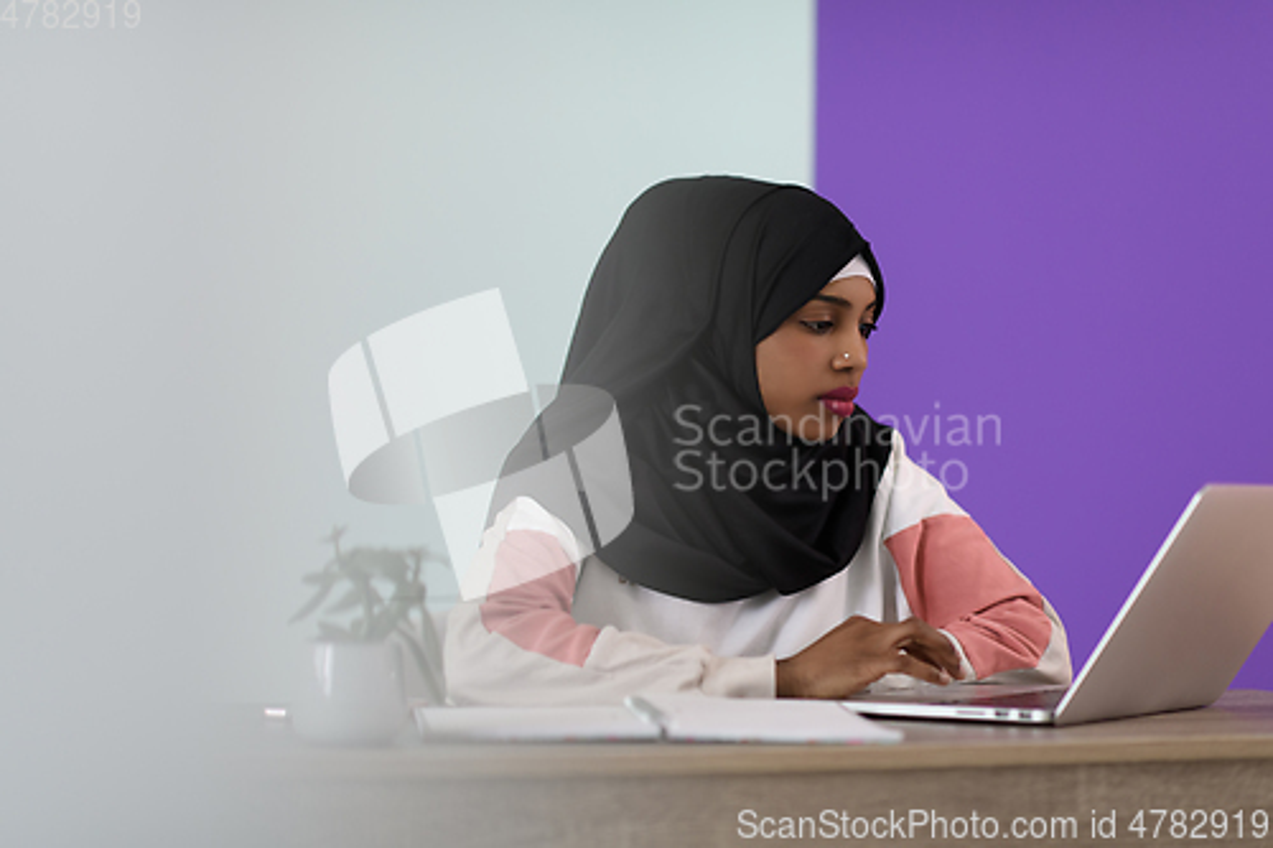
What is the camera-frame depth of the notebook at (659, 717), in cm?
362.5
